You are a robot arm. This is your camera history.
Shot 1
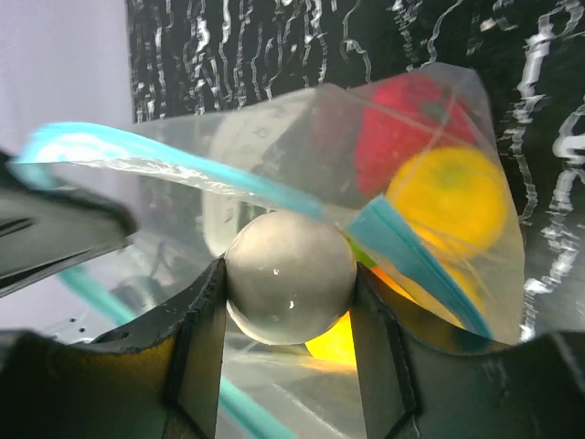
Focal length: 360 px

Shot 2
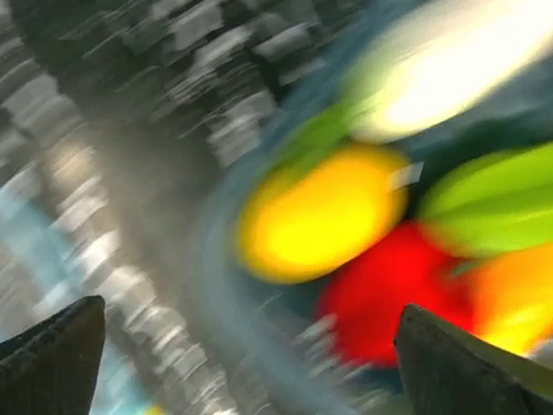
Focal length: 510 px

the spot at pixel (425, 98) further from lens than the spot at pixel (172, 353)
no

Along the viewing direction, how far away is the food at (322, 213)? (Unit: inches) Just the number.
11

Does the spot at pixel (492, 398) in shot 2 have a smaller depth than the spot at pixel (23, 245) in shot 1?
yes

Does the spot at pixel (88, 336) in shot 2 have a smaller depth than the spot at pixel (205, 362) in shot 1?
no

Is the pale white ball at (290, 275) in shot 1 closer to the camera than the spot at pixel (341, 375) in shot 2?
yes

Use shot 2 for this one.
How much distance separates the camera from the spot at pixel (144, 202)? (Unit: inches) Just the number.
13

